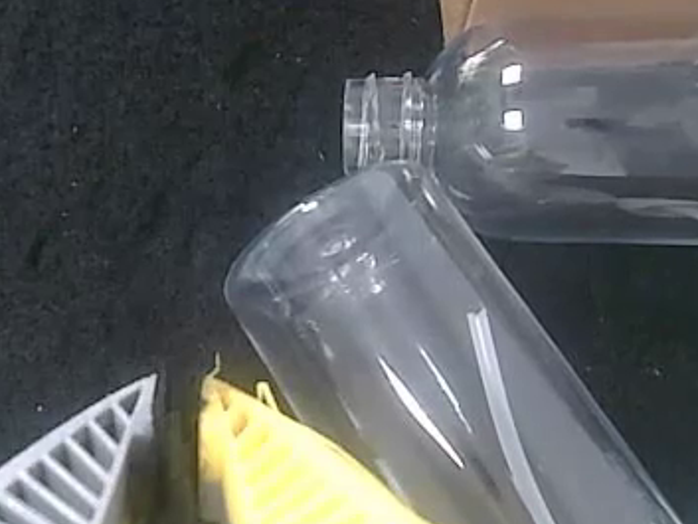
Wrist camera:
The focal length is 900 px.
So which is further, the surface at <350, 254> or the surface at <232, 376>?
My answer is the surface at <232, 376>.
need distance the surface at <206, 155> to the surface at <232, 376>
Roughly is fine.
My estimate is 5 cm.
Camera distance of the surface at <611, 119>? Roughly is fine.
It's 16 cm away.
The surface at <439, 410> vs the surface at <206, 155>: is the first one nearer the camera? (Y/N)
Y
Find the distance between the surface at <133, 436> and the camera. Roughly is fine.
The depth is 12 cm.
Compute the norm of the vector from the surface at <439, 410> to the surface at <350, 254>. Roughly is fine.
Around 3 cm, point to point.
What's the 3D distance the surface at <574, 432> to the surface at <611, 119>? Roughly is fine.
I'd say 6 cm.
